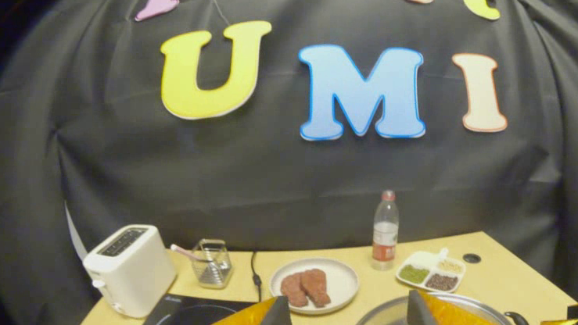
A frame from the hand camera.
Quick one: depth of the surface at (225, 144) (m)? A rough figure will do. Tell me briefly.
It's about 0.72 m away.
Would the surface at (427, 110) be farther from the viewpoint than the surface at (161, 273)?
yes
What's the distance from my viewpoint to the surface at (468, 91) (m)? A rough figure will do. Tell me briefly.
0.63 m or so.
